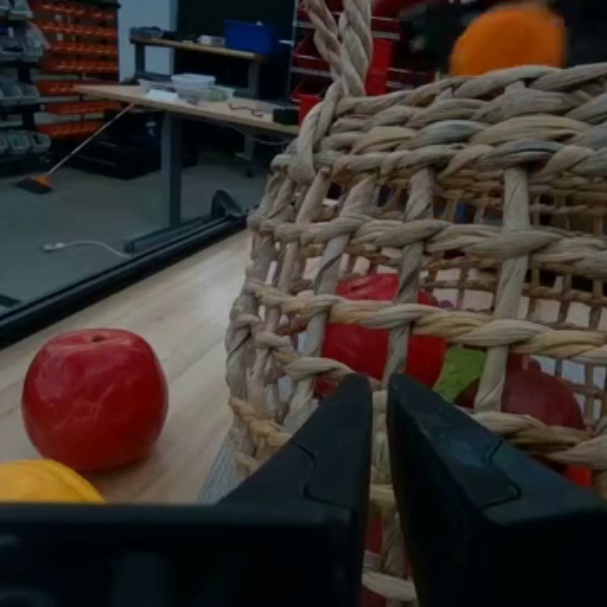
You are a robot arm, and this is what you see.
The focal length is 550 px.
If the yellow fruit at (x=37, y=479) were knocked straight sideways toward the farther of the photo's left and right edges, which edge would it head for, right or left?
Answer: right
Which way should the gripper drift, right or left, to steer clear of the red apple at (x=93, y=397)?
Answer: right
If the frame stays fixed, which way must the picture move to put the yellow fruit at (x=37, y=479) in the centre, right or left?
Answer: right
